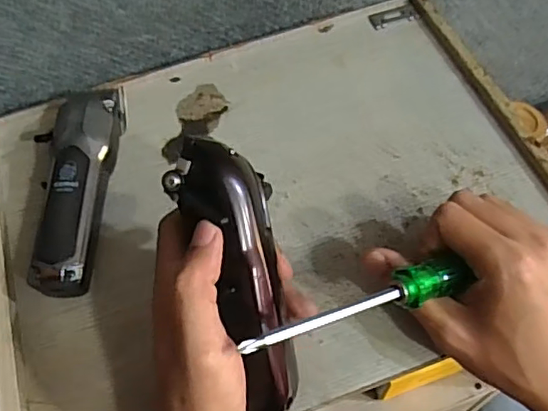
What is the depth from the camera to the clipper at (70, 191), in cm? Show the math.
Edge pixels: (96, 90), (47, 296)
Real size across the view ≈ 15.0 cm
Size in pixels = sqrt((96 - 47)^2 + (296 - 90)^2) = 212 px
Focal length ≈ 560 px
Distance = focal length * real size / size in pixels = 560 * 15.0 / 212 = 39.6 cm
